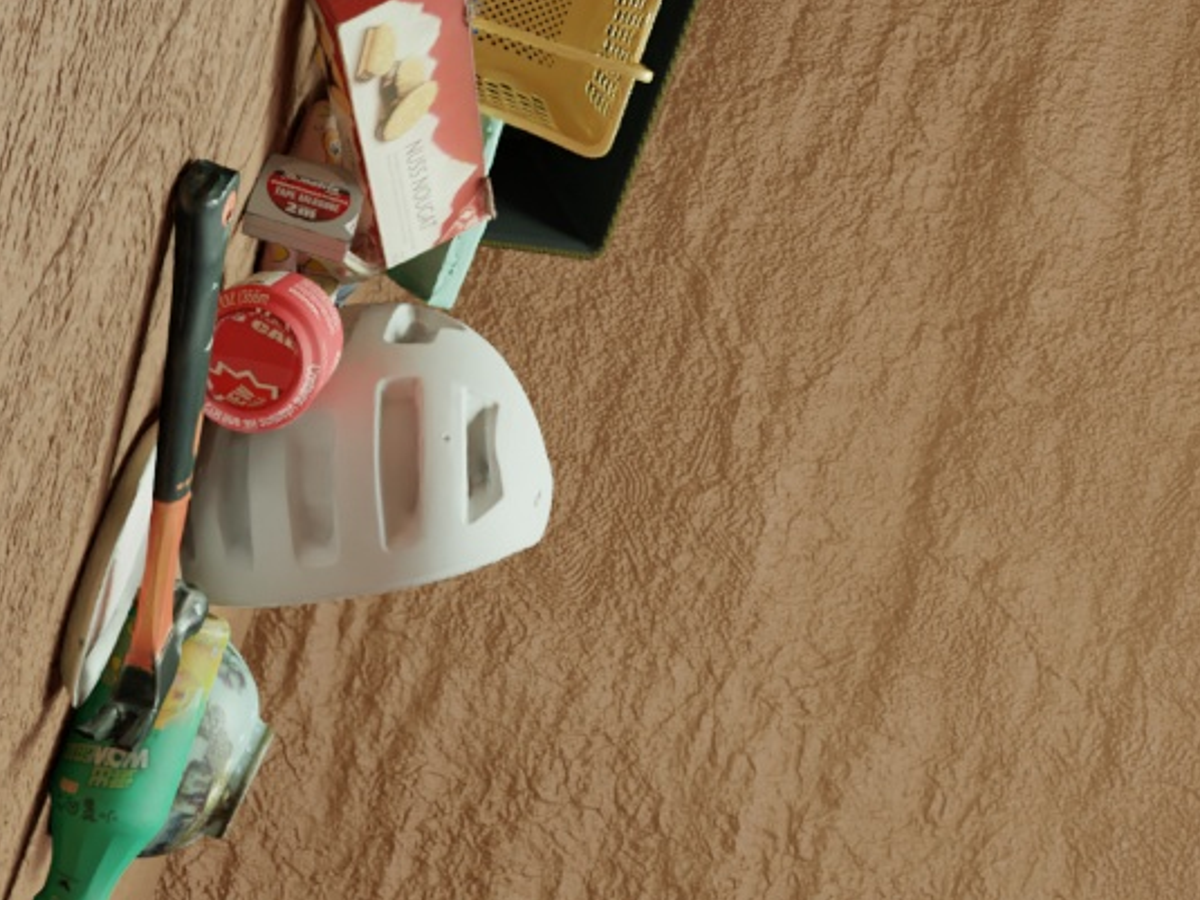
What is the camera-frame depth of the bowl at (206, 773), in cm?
124.9
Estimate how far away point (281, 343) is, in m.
1.06
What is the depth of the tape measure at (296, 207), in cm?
114.5
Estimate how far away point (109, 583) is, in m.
1.03
